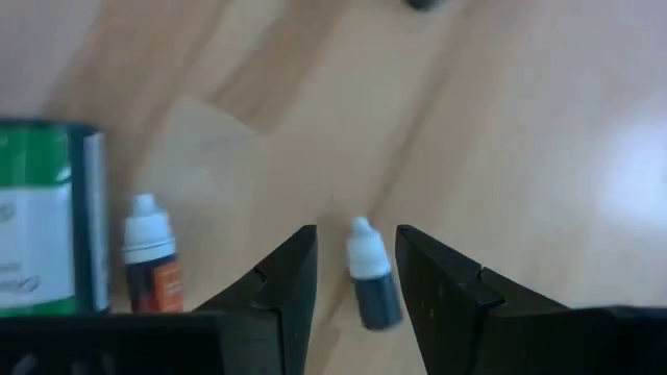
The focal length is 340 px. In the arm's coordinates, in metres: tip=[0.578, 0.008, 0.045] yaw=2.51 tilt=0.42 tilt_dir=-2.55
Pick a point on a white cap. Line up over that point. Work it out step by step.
White cap: at (369, 265)
Spot straight below the gripper: (339, 231)
Gap right in the picture ≈ 0.009 m
Gap up in the picture ≈ -0.013 m
Picture right, in the arm's axes = (cos(yaw), sin(yaw)) = (cos(2.51), sin(2.51)) = (-0.807, 0.590)
Picture up, in the arm's axes = (-sin(yaw), cos(yaw)) = (-0.590, -0.807)
Move = gap right × picture right + gap up × picture up = 0.009 × (-0.807, 0.590) + (-0.013) × (-0.590, -0.807) = (0.000, 0.016) m
New position = tip + move = (0.578, 0.008) + (0.000, 0.016) = (0.578, 0.024) m
Length of the move = √(0.000² + 0.016²) = 0.016 m
Lined up to begin with (within 0.02 m)? 0.016 < 0.02, so yes
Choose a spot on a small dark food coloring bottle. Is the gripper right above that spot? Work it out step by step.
Small dark food coloring bottle: at (149, 249)
Spot straight below the gripper: (339, 231)
Gap right in the picture ≈ -0.076 m
Gap up in the picture ≈ -0.005 m
Picture right, in the arm's axes = (cos(yaw), sin(yaw)) = (cos(2.51), sin(2.51)) = (-0.807, 0.590)
Picture up, in the arm's axes = (-sin(yaw), cos(yaw)) = (-0.590, -0.807)
Move = gap right × picture right + gap up × picture up = -0.076 × (-0.807, 0.590) + (-0.005) × (-0.590, -0.807) = (0.064, -0.041) m
New position = tip + move = (0.578, 0.008) + (0.064, -0.041) = (0.642, -0.033) m
Length of the move = √(0.064² + (-0.041)²) = 0.076 m
Lined up (within 0.02 m)? 0.076 ≥ 0.02, so no
